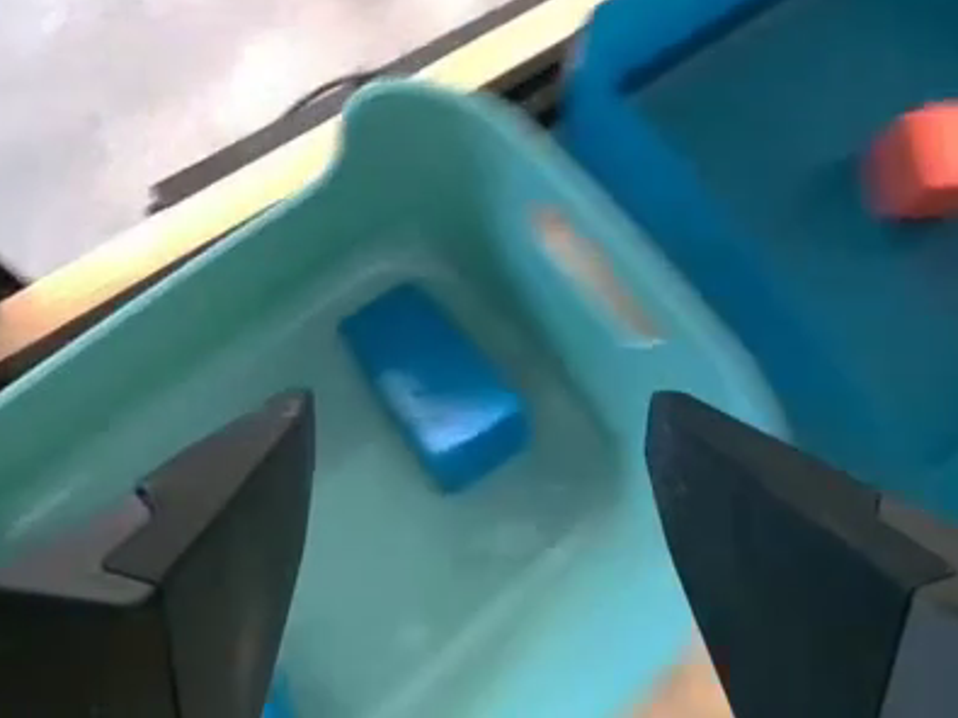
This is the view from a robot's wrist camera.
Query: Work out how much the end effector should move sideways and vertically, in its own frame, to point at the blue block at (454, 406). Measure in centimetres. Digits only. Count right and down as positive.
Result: -0.2, +5.4
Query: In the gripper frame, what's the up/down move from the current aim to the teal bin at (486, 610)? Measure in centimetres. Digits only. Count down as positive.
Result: +11.1
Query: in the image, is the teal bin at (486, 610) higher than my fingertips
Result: no
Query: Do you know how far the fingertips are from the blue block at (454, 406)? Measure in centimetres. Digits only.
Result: 12.1
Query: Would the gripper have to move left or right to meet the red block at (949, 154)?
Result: right
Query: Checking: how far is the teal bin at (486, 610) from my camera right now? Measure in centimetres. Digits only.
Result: 23.0
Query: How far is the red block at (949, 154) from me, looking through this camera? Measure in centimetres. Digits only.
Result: 25.8
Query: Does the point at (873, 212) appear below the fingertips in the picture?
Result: no
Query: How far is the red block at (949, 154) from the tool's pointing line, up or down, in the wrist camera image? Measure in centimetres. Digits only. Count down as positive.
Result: -1.1
